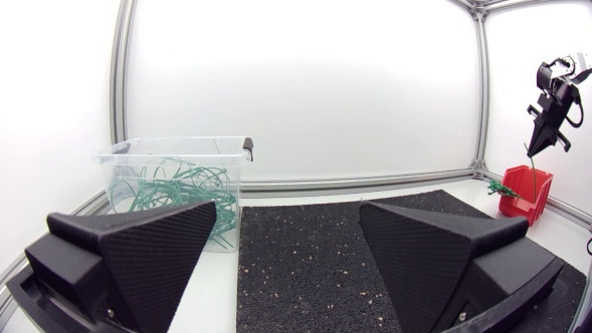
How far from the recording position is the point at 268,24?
1.713 feet

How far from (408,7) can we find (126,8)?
0.897 metres

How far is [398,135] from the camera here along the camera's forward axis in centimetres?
68.7

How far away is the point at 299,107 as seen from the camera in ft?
1.984

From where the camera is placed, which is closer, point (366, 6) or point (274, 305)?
point (274, 305)

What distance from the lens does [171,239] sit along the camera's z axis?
61mm

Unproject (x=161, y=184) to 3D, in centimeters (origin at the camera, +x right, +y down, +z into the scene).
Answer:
(-20.1, 3.0, 29.9)

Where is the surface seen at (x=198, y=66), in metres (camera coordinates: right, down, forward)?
(-0.258, -0.261, 0.522)

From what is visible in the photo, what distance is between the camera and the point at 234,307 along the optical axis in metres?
0.244

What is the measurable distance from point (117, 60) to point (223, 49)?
1.023 ft

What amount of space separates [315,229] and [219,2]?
0.618 metres

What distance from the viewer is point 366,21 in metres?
0.563

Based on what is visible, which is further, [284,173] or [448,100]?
[448,100]

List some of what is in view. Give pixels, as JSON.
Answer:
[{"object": "red box", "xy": [527, 189]}]

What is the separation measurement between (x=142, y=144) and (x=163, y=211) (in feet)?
1.581

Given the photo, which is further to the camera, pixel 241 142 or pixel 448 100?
pixel 448 100

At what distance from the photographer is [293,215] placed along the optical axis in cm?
49.2

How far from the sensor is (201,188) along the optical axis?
0.312m
